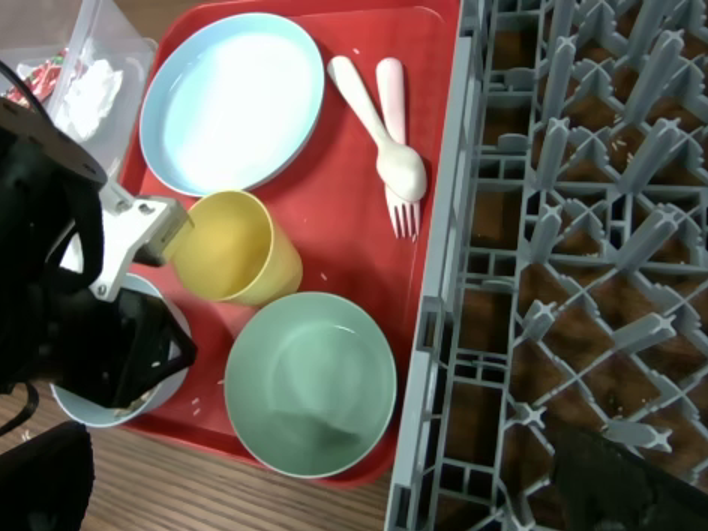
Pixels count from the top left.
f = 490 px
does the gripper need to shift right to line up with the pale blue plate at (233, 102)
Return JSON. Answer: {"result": false}
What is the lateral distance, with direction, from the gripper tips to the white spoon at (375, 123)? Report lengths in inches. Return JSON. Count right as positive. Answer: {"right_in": 1.6}
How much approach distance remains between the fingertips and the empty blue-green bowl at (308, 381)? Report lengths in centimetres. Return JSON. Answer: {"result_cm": 22.3}
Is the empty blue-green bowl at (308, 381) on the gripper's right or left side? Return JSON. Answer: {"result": "left"}
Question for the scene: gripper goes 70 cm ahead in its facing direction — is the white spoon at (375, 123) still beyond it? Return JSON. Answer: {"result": false}
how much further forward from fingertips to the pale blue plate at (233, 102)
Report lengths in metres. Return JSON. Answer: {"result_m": 0.407}
